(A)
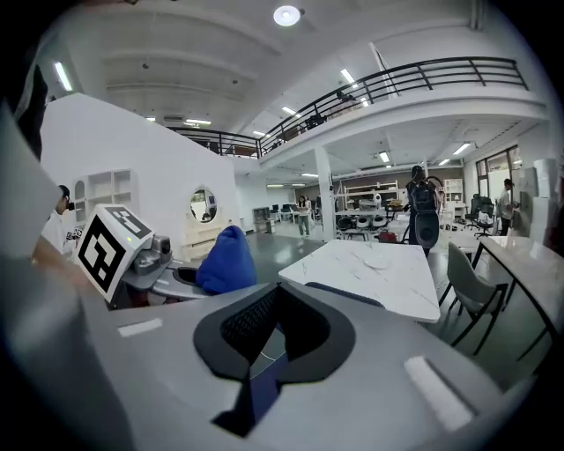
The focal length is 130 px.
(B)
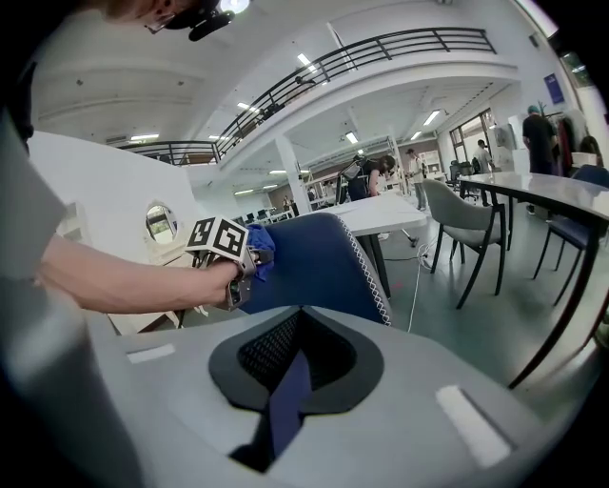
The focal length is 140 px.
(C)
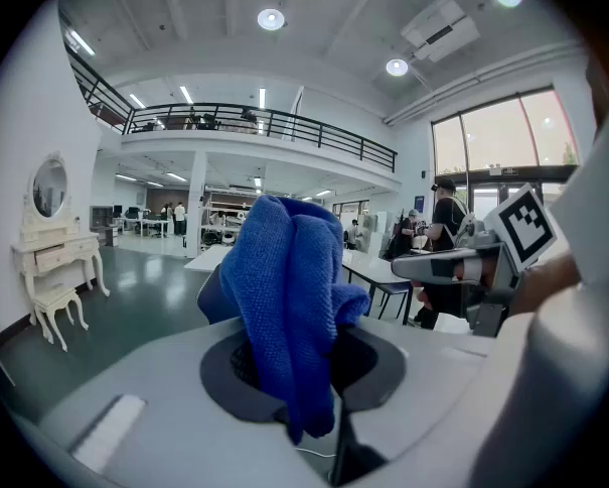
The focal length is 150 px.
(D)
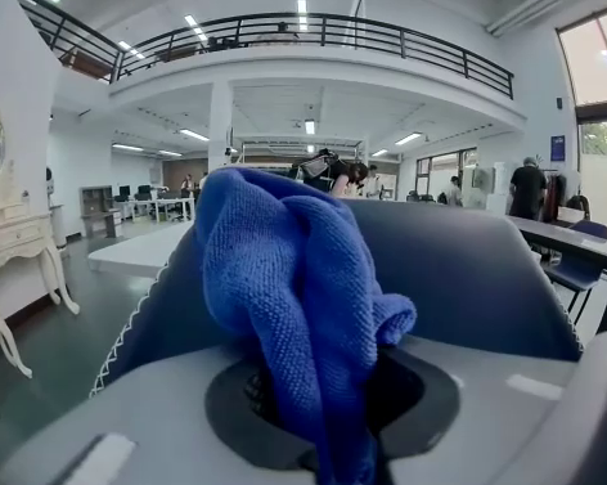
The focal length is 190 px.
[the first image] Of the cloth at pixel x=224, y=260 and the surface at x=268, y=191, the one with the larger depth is the surface at x=268, y=191.
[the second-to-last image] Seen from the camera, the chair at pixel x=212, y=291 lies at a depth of 0.70 m.
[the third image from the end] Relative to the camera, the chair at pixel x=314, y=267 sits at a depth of 0.29 m.
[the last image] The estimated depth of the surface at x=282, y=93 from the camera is 2.97 m.
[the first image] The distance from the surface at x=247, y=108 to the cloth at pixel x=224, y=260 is 6.65 m.
